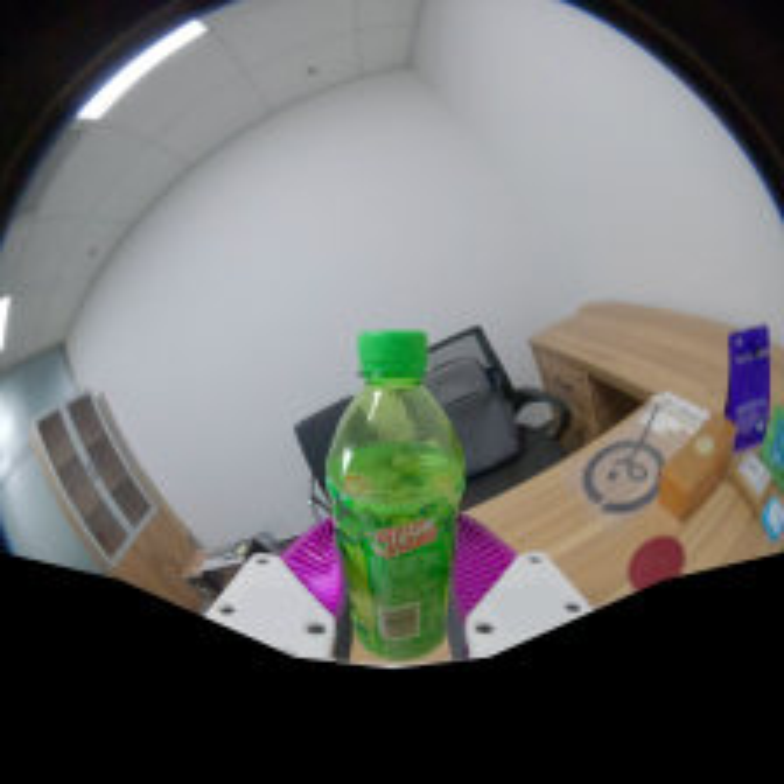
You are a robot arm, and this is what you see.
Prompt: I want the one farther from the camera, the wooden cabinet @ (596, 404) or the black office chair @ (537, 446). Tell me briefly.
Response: I'd go with the black office chair.

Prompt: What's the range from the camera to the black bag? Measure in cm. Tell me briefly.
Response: Roughly 104.1 centimetres.

